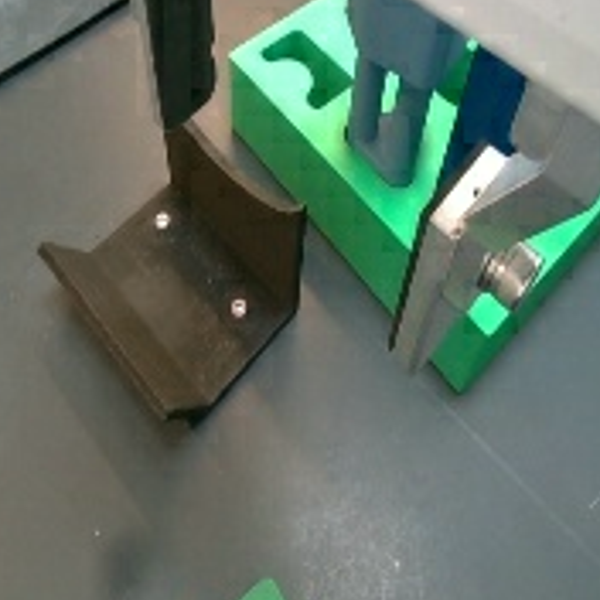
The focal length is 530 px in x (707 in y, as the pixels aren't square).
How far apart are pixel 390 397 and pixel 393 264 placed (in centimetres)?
6.0

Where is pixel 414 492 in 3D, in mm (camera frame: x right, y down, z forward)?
(63, 80, 298)

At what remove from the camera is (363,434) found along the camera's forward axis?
31.1 cm

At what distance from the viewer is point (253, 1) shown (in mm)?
492

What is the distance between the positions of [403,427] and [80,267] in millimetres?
208

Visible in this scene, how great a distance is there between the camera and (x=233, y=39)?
0.465 meters

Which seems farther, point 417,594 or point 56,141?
point 56,141

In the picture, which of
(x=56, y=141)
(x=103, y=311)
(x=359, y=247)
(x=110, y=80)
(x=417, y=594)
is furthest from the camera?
(x=110, y=80)

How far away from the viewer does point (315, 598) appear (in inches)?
10.60

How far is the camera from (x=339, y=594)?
0.271m

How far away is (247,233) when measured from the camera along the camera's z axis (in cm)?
33.0

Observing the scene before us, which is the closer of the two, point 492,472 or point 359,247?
point 492,472

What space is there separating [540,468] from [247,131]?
0.258m

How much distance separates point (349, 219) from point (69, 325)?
18.5 cm

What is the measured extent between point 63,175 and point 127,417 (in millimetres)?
163

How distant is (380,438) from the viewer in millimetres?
311

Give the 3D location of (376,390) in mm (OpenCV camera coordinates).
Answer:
(46, 41, 324)

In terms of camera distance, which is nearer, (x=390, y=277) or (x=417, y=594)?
(x=417, y=594)

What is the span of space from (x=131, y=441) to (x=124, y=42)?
0.284 metres

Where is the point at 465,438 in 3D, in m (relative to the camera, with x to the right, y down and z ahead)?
(0.096, 0.060, 0.315)

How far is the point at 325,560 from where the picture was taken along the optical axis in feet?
0.912

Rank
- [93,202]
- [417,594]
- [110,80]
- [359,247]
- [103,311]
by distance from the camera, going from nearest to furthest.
[417,594] < [103,311] < [359,247] < [93,202] < [110,80]

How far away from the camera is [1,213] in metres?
0.365
